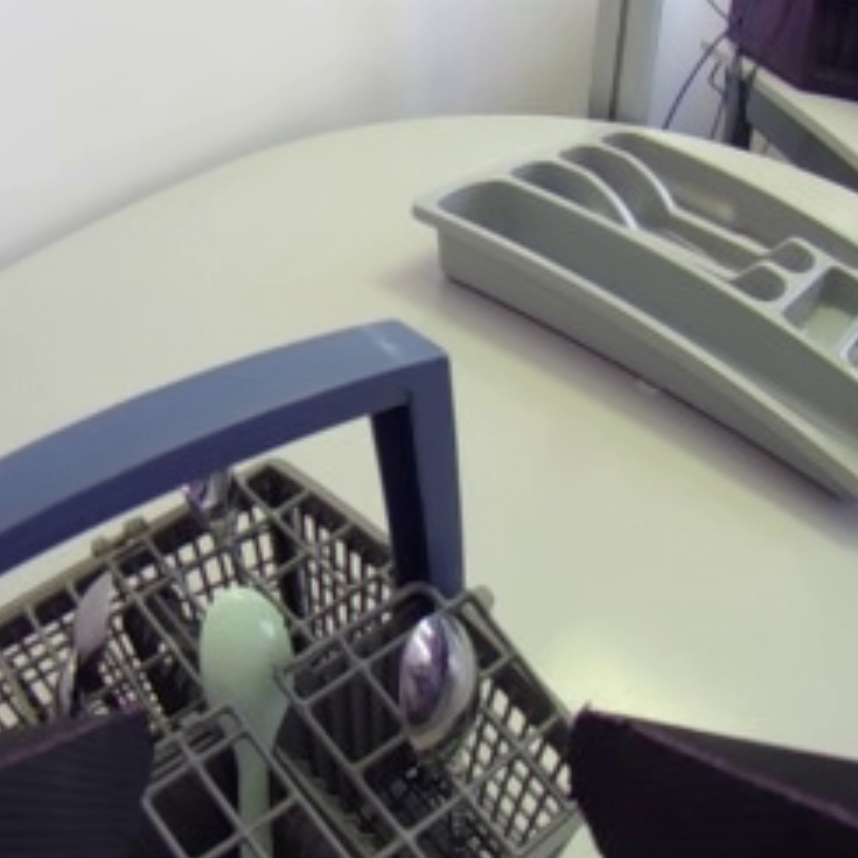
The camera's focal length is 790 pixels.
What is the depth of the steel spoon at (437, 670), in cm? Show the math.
Actual size ≈ 3.0 cm
Opposite edges: (437, 614), (437, 747)
Size in the image = 747 - 614 = 133 px
Depth = focal length × actual size / size in the image = 790 × 3.0 / 133 = 17.8 cm
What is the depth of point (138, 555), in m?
0.229
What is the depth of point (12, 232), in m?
0.615
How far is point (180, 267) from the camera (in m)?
0.576
